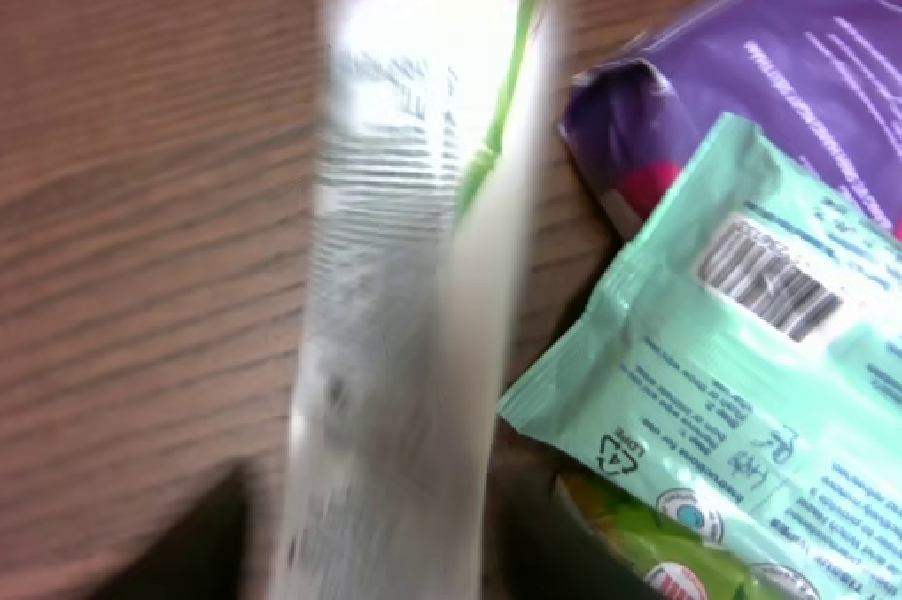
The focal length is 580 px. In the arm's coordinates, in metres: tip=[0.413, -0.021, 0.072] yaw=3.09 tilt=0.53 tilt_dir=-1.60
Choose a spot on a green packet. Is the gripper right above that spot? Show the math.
Green packet: pixel (739, 384)
Where the gripper would land: (378, 421)
Offset right in the picture ≈ 0.073 m
Offset up in the picture ≈ 0.016 m
Picture right, in the arm's axes = (cos(yaw), sin(yaw)) = (cos(3.09), sin(3.09)) = (-0.999, 0.052)
Picture up, in the arm's axes = (-sin(yaw), cos(yaw)) = (-0.052, -0.999)
Move = offset right * picture right + offset up * picture up = 0.073 * (-0.999, 0.052) + 0.016 * (-0.052, -0.999) = (-0.074, -0.012) m
Target = tip + move = (0.413, -0.021) + (-0.074, -0.012) = (0.339, -0.033) m
Distance to move = sqrt((-0.074)^2 + (-0.012)^2) = 0.075 m
Lined up (within 0.02 m)? 0.075 >= 0.02, so no
